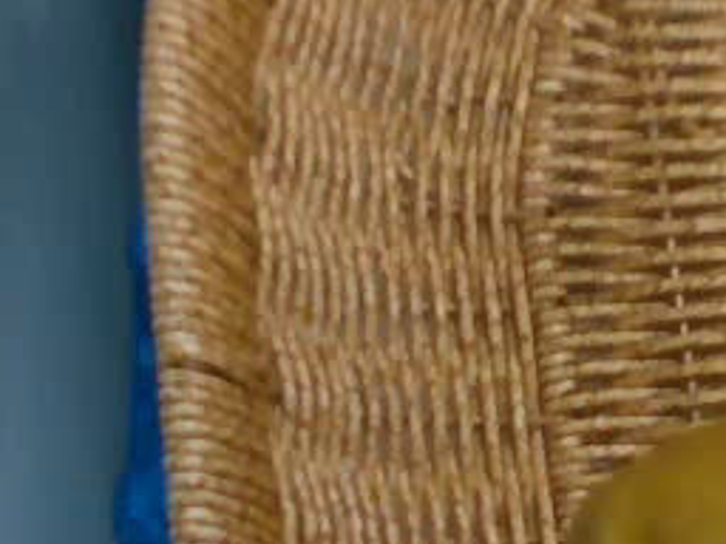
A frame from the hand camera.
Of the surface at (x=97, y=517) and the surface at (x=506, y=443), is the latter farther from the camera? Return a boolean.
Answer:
false
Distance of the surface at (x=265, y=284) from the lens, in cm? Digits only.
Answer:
29.7
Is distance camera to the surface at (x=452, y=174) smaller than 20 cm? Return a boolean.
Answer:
false
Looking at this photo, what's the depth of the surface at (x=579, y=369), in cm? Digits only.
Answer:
31.4
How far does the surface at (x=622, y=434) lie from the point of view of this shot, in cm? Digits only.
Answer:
31.0
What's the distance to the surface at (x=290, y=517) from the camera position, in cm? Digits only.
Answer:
28.5
